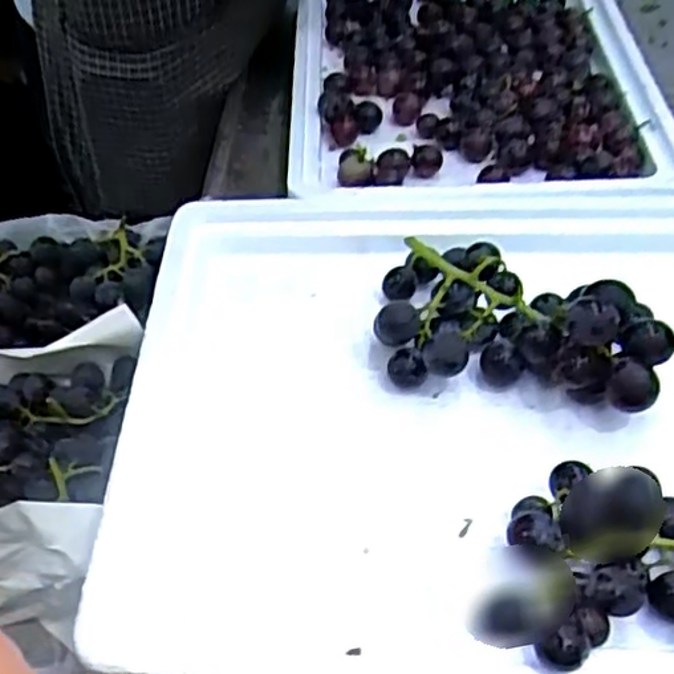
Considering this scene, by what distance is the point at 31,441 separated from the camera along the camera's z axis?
2.079 feet

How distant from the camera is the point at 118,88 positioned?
0.780 metres

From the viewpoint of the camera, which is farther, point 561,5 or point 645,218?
point 561,5

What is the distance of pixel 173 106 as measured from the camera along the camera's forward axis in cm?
80.1

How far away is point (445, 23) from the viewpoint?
2.742 feet

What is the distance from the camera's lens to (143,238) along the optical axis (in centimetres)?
77.5

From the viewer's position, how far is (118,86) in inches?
30.67

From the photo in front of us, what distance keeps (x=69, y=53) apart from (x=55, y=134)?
0.086 metres

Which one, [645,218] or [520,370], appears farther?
[645,218]

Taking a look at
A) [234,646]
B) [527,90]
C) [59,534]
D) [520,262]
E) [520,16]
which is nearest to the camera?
[234,646]

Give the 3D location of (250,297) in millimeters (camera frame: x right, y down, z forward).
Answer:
(-63, -28, 599)

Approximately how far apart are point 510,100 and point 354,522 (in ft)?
1.414

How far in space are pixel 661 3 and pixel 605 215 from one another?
0.452 metres

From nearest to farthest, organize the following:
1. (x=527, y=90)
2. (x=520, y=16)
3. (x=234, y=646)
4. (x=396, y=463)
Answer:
1. (x=234, y=646)
2. (x=396, y=463)
3. (x=527, y=90)
4. (x=520, y=16)

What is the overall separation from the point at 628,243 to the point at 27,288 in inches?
19.70

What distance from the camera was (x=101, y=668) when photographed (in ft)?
1.232

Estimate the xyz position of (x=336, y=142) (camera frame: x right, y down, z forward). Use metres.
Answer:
(-0.002, -0.168, 0.742)

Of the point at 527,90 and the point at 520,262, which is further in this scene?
the point at 527,90

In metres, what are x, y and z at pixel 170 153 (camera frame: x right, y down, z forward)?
(-0.167, -0.182, 0.835)

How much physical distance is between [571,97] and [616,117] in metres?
0.050

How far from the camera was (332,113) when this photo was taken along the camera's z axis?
2.389 ft

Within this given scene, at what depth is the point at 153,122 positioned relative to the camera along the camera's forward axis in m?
0.813

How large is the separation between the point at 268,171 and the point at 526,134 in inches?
8.55
